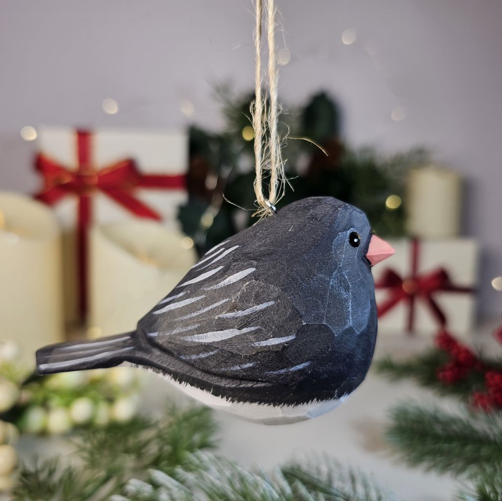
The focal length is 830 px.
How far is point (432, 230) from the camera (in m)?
0.717
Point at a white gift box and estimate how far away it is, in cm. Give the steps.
Position in the image: (102, 205)
Edges: (65, 318), (156, 131)
Apparent size = sqrt((156 - 65)^2 + (318 - 131)^2) = 208 px
True size ≈ 17.0 cm
Distance from the camera = focal length * true size / apparent size = 830 * 17.0 / 208 = 67.8 cm
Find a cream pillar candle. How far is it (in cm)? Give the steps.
Position in the image: (133, 271)
Edges: (89, 334), (166, 228)
Apparent size = sqrt((166 - 89)^2 + (334 - 228)^2) = 131 px
True size ≈ 9.9 cm
Distance from the camera = focal length * true size / apparent size = 830 * 9.9 / 131 = 62.7 cm
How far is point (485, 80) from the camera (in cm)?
71.2
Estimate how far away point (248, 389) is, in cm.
38.7
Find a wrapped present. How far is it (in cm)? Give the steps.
Position in the image: (107, 189)
Edges: (65, 317), (152, 131)
Apparent size = sqrt((152 - 65)^2 + (317 - 131)^2) = 205 px
True size ≈ 16.7 cm
Distance from the camera = focal length * true size / apparent size = 830 * 16.7 / 205 = 67.6 cm
